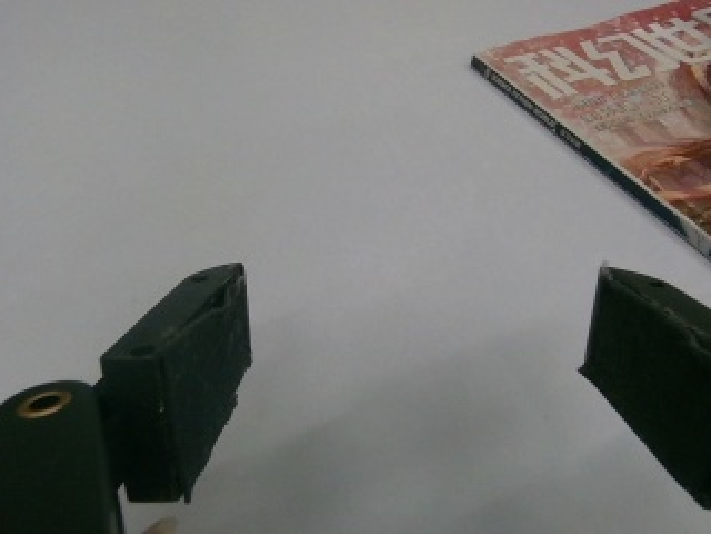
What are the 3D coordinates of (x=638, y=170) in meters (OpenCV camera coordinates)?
(0.108, -0.037, 0.180)

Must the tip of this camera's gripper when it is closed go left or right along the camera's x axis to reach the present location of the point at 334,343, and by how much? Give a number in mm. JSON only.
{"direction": "left", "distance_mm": 19}

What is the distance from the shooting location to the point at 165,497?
0.069m

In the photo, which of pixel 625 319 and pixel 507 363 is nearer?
pixel 625 319

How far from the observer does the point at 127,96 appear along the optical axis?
0.712 ft

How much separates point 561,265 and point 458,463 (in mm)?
76

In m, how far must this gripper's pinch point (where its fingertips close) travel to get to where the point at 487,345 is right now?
0.035

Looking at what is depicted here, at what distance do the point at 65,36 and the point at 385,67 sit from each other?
0.168 metres

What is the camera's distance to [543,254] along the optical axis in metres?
0.158

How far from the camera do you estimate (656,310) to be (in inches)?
2.96

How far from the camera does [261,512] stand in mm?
105

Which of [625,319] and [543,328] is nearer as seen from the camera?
[625,319]

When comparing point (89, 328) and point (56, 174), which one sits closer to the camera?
point (89, 328)

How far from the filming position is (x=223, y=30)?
26.6 centimetres

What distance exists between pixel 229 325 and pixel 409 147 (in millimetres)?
132

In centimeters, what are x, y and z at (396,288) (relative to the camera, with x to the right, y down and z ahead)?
(1.3, 0.6, 14.8)

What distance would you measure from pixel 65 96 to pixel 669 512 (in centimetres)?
26.2

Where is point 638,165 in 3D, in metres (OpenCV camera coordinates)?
(0.109, -0.039, 0.181)

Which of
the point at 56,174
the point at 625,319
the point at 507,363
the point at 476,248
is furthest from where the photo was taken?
the point at 56,174

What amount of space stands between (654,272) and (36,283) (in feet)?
0.634

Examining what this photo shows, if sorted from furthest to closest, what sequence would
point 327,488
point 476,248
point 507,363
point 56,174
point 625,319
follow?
point 56,174 → point 476,248 → point 507,363 → point 327,488 → point 625,319

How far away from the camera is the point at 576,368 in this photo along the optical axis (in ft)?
0.427

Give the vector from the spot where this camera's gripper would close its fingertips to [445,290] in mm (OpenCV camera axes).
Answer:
(14, 0, 34)

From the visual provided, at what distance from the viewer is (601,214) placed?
172 millimetres

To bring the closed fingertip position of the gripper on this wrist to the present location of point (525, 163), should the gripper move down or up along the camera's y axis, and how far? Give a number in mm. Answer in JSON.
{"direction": "up", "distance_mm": 49}

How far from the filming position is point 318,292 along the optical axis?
14.6 cm

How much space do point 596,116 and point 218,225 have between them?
0.534ft
